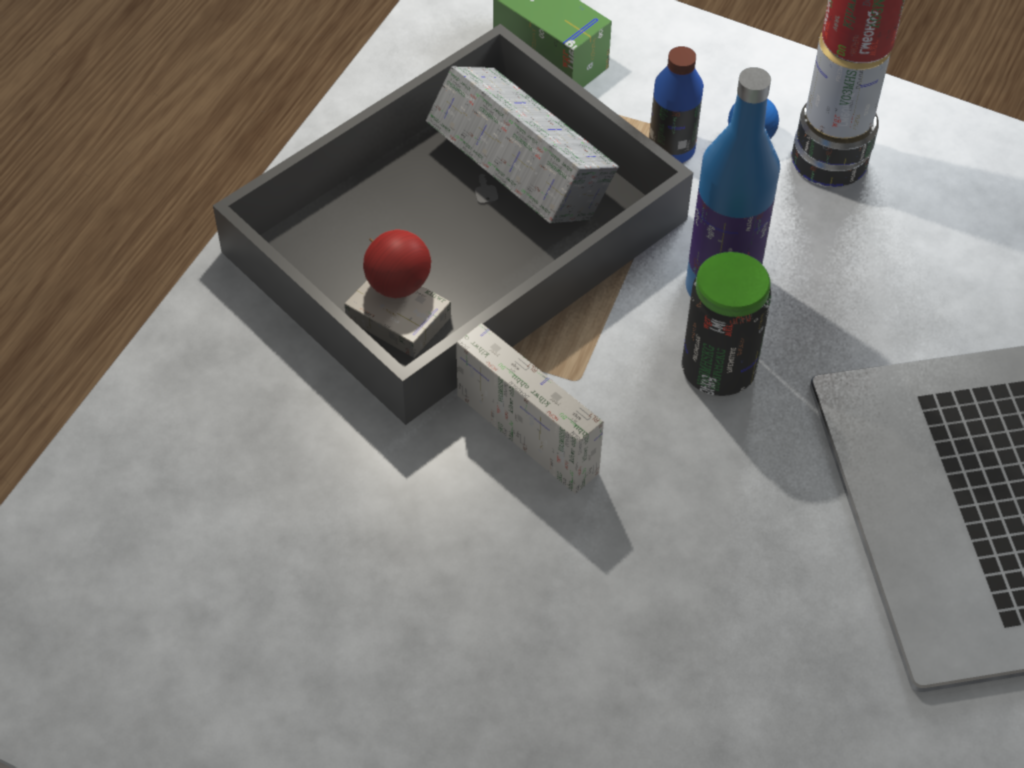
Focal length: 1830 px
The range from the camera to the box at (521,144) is 1.93 m.
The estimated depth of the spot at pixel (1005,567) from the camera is 1.72 m.
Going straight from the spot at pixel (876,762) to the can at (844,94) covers 0.69 m.
